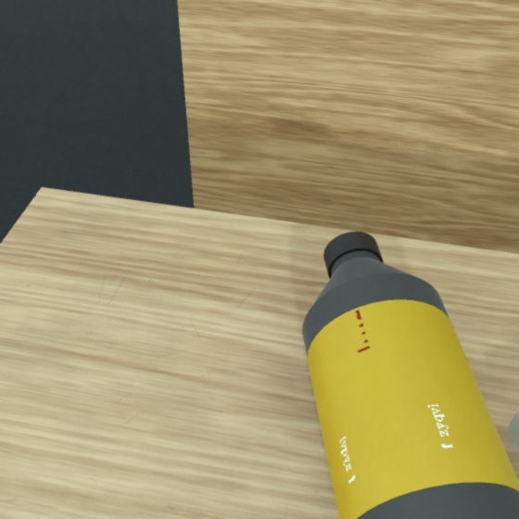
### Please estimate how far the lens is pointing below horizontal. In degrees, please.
45

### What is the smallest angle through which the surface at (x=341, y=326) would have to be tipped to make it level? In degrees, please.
40

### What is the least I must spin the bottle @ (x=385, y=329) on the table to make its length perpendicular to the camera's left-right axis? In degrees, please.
7

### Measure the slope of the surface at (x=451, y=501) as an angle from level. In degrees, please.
6

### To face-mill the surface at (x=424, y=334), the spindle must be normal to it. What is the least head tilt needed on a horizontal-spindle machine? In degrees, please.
75

